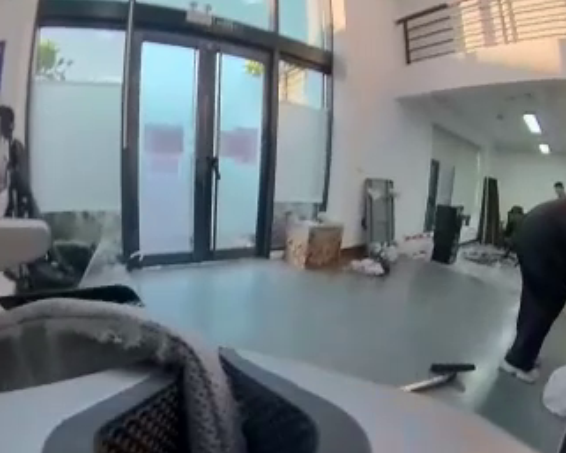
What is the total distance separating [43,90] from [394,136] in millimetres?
4555

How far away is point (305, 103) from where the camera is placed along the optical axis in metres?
3.370

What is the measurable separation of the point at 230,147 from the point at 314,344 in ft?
7.146

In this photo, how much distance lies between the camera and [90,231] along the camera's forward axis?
214.5 cm

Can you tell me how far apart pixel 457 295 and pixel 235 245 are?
2533 mm

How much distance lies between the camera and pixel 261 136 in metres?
3.075

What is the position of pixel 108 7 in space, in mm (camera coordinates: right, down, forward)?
(-1536, -2136, 1735)

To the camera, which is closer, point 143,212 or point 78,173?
point 78,173

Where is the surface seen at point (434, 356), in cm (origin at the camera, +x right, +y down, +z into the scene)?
(99.4, 81.2, 158.6)

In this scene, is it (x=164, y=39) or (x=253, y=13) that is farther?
(x=253, y=13)

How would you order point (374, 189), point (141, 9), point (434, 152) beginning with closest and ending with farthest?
point (141, 9), point (374, 189), point (434, 152)

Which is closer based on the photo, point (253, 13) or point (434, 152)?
point (253, 13)

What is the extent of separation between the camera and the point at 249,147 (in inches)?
118.66

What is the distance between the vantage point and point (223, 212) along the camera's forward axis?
117.61 inches

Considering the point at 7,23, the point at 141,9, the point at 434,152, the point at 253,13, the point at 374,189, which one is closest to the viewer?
the point at 7,23

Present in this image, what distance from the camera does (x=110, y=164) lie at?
2145 mm

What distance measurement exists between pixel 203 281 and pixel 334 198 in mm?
2145

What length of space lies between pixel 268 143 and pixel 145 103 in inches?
57.54

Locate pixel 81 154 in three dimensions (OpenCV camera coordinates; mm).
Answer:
(-1831, -686, 1963)

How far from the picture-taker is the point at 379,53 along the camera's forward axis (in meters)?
3.603

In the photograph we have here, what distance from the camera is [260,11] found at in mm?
2736

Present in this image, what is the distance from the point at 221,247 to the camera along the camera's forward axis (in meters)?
3.069

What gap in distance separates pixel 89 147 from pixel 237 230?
1.875 meters
